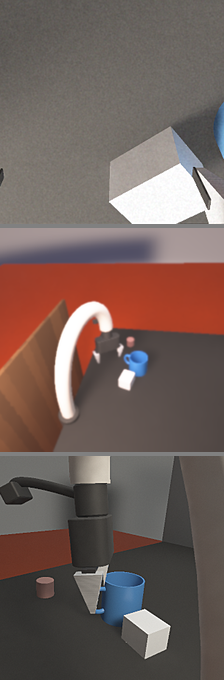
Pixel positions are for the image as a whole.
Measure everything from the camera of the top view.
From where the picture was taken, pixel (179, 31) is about 0.251 m away.
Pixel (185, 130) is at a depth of 0.299 m.
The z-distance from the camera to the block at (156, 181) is 0.264 m.
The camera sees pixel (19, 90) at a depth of 0.280 m.
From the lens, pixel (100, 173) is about 0.327 m away.
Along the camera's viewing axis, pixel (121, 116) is 0.292 m out.
